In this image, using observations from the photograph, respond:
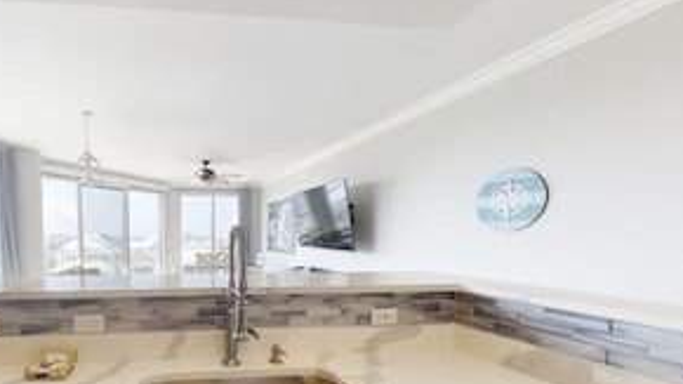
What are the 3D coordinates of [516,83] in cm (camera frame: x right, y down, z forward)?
(91, -61, 336)

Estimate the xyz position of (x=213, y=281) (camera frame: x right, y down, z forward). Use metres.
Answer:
(-0.48, 0.32, 1.44)

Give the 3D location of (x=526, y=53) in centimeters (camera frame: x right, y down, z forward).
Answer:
(92, -76, 325)

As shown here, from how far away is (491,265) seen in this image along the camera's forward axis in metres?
3.44

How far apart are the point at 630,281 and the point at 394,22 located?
1.74 m

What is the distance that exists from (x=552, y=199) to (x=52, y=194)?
552 centimetres

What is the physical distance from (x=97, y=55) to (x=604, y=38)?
2.66 m

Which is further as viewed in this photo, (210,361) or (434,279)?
(434,279)

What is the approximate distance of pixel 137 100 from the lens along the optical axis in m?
3.13

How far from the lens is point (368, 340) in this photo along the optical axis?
5.18 feet

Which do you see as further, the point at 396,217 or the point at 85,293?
the point at 396,217

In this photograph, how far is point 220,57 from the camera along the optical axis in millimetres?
2614

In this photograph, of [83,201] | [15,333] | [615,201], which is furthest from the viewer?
[83,201]

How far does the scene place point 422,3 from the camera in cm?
197

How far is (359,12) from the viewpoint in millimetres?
1983

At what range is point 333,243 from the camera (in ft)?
16.1

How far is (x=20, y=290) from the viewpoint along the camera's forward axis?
1040mm

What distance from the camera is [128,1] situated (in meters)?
1.59

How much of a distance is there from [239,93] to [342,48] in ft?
3.07

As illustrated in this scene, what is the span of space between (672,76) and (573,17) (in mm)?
504

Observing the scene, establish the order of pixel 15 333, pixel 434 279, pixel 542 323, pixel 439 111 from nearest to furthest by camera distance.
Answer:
pixel 15 333 < pixel 542 323 < pixel 434 279 < pixel 439 111

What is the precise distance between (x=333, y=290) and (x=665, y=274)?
174 cm

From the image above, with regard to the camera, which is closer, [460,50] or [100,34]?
[100,34]
